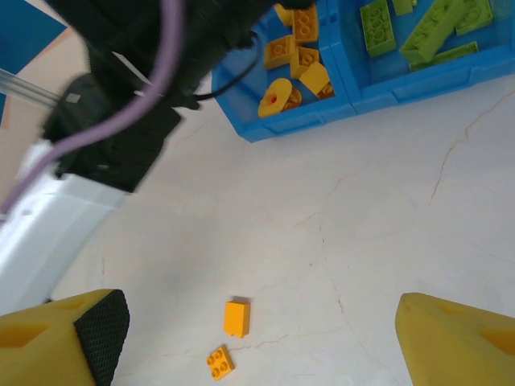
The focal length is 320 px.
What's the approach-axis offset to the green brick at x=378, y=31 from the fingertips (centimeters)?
35 cm ahead.
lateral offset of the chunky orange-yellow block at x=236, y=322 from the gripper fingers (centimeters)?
3 cm left, roughly.
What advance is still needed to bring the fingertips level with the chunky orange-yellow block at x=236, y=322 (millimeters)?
Close to 220 mm.
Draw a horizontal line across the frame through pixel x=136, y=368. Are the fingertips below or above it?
In the frame, the fingertips are above pixel x=136, y=368.
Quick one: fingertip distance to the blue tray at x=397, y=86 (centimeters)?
Approximately 30 cm.
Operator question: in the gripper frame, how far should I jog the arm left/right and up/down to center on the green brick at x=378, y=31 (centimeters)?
Move the gripper 14 cm right and 8 cm up.
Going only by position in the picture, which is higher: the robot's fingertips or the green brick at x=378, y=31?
The green brick at x=378, y=31 is higher in the picture.
